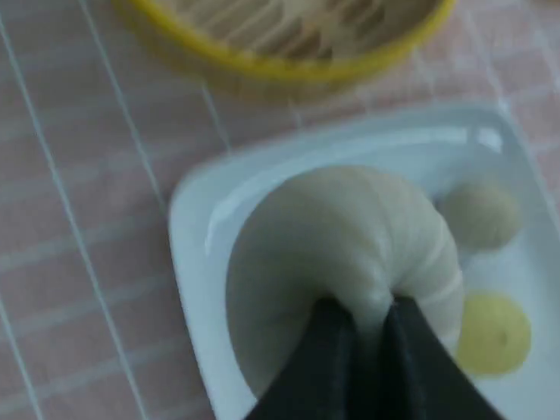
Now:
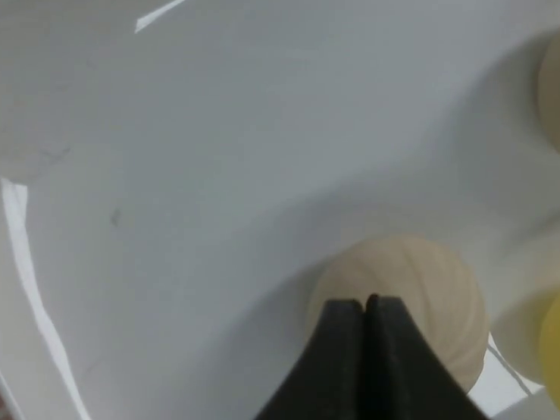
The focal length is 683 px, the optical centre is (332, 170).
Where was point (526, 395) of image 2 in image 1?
hidden
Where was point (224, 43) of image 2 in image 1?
[293, 158]
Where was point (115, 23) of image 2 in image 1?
[247, 146]
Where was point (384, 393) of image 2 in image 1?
on the gripper
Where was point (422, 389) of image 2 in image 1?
on the gripper
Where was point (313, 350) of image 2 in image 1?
on the gripper
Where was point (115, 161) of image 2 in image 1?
[238, 209]
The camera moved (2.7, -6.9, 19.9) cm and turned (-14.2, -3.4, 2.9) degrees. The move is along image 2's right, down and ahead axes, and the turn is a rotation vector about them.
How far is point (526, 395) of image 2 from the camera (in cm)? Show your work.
In image 1: hidden, so can't triangulate
Depth by eye ≈ 22.1 cm
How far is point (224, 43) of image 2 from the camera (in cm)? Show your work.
In image 1: (293, 158)
Lens distortion: small
Corrected for the turn = (293, 158) rotated by (14.2, 3.4, -2.9) degrees = (328, -14)
Disparity in x = 328 − 224 = 104 px
Pixels from centre = 328 − 332 = -4 px
Depth = (focal length × move right − pixels from centre × move ahead) / disparity = (683 × 2.7 − (-4) × 19.9) / 104 = (1844.1 − (-79.6)) / 104 = 1923.7 / 104 = 18.5 cm
